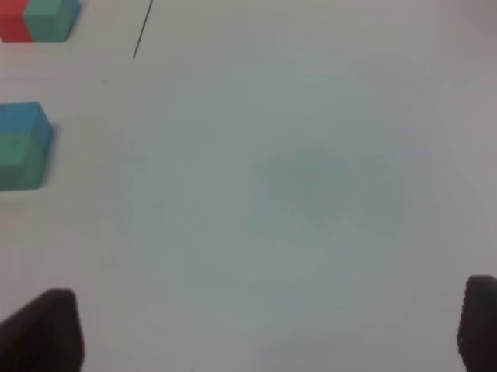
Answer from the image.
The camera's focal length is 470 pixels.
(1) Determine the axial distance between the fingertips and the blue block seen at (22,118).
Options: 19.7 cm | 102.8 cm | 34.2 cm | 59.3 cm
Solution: 34.2 cm
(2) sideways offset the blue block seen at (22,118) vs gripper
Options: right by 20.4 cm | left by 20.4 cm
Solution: left by 20.4 cm
